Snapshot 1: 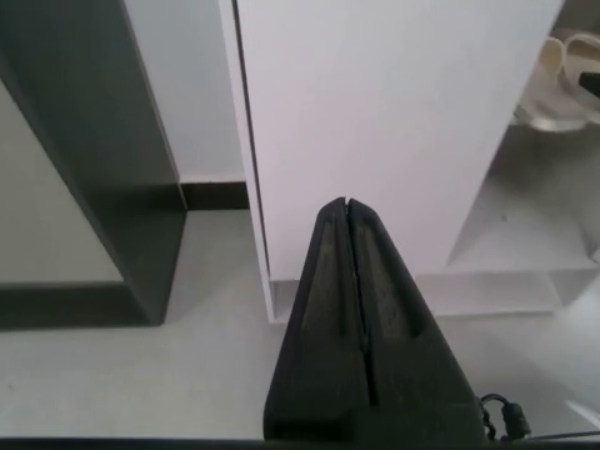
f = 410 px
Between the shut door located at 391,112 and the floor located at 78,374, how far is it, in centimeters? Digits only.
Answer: 56.7
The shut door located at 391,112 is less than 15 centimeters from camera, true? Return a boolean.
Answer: False
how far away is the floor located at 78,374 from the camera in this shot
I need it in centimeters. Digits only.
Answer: 59.9
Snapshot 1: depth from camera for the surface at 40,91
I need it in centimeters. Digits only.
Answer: 36.7
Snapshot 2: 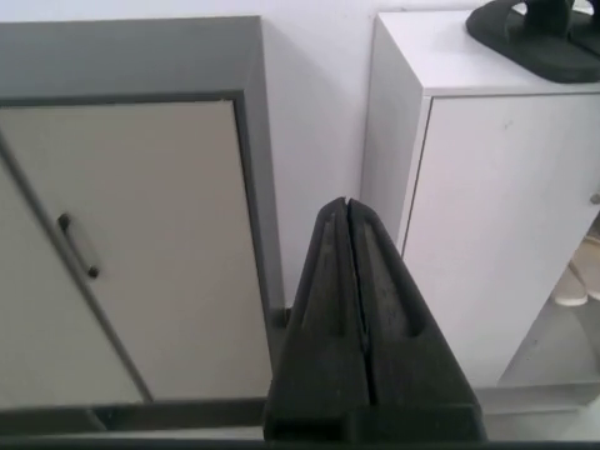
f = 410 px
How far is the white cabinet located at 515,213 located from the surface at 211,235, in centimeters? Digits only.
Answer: 37.5
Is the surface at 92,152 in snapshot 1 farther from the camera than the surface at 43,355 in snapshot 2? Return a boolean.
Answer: False
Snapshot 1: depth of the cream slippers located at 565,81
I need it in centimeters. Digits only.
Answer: 45.4
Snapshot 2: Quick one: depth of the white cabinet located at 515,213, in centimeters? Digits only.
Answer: 49.1
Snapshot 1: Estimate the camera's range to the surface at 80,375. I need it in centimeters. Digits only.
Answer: 59.7
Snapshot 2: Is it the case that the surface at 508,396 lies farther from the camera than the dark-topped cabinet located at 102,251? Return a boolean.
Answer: True
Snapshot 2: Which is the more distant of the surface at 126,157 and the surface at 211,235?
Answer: surface at 211,235
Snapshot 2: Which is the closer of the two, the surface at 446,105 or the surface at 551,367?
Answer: surface at 446,105
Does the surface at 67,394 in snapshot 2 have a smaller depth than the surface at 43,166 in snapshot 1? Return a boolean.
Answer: False
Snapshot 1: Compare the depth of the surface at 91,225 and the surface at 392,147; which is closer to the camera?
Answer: surface at 392,147
